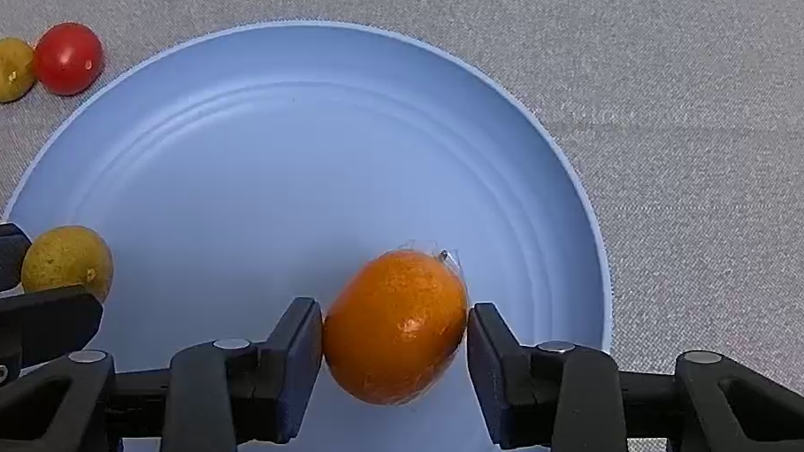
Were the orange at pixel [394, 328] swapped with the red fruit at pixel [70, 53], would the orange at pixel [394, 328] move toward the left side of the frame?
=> yes
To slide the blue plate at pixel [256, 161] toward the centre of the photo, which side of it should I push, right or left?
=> left
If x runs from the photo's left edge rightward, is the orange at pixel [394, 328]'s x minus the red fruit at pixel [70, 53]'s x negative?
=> no
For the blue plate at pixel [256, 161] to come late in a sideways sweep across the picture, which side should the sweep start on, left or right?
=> right
